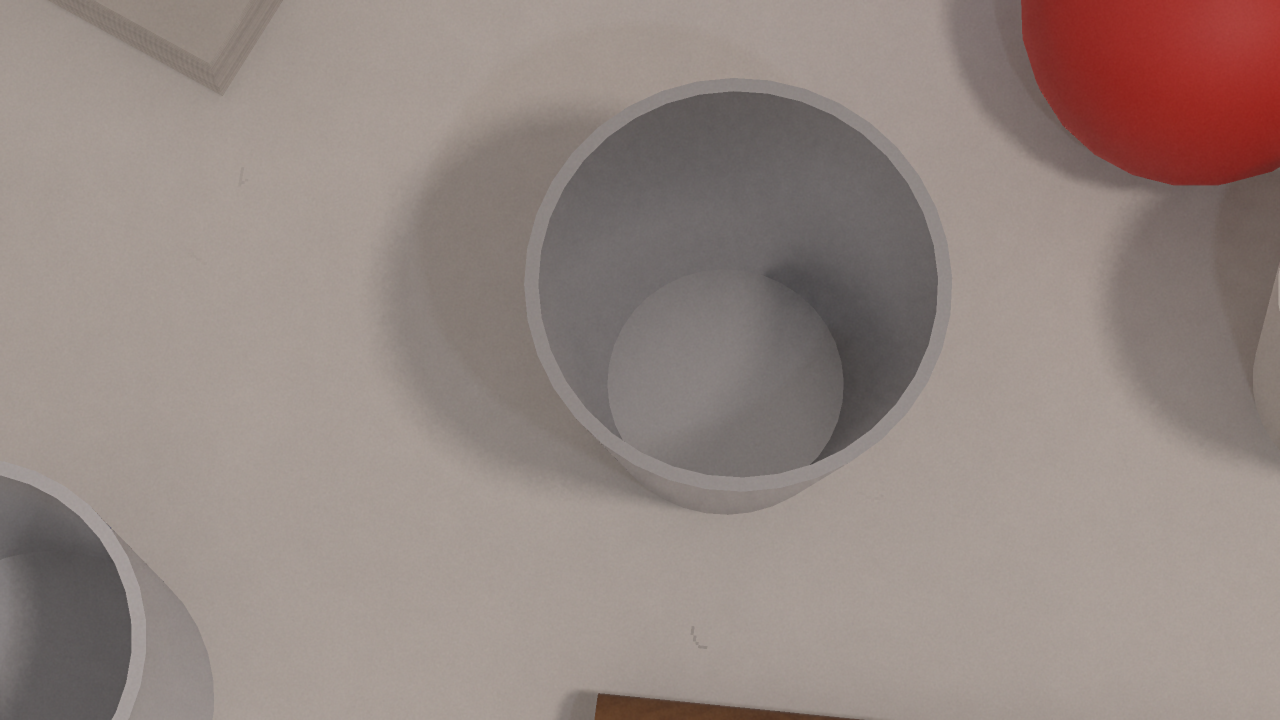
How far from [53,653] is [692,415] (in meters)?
0.16

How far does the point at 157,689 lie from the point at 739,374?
0.17m

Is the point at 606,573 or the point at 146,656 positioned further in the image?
the point at 606,573

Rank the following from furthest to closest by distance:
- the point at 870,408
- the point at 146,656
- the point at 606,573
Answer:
the point at 606,573, the point at 870,408, the point at 146,656

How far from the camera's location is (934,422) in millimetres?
717

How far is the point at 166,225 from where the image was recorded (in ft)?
2.39

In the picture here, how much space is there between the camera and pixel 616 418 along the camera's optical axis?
71.3 cm

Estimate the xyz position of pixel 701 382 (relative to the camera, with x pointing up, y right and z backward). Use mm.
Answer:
(-5, 15, -715)

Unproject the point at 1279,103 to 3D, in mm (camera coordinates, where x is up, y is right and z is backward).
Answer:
(58, 145, -669)

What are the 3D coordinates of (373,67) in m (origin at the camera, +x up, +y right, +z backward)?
(0.073, -0.067, -0.738)

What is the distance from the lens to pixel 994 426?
71.6 cm

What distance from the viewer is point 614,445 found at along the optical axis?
2.015 feet

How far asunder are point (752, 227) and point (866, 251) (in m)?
0.04

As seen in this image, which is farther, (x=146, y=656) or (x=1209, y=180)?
(x=1209, y=180)

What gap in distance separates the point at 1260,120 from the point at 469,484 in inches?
8.09

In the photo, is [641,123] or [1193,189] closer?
[641,123]

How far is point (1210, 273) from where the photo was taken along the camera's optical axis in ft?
2.38

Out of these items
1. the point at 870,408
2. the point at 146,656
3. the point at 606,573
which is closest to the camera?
the point at 146,656

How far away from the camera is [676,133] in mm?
647

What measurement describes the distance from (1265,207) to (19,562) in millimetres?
316

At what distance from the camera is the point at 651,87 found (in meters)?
0.74

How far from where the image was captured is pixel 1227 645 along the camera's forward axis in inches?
27.71

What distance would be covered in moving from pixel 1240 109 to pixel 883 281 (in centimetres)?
9.0
